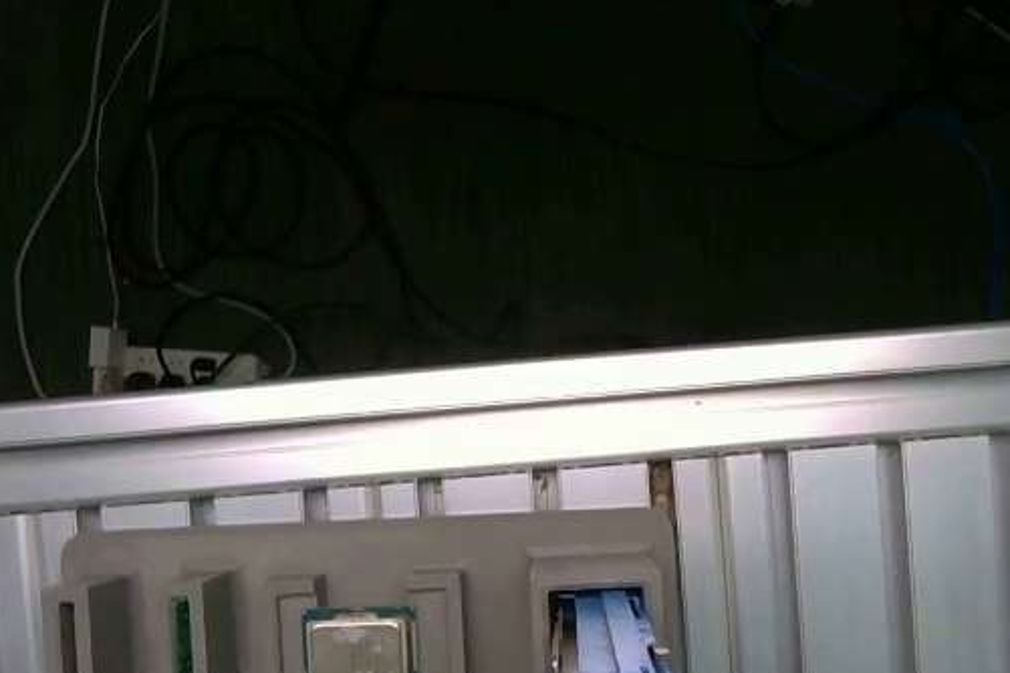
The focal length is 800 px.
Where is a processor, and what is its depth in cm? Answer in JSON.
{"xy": [357, 667], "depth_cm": 25.8}
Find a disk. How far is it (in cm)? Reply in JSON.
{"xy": [607, 637], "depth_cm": 18.8}
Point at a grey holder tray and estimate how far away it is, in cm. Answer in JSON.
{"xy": [494, 545], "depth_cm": 27.0}
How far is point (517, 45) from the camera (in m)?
1.099
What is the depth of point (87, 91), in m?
1.110
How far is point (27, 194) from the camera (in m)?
1.114
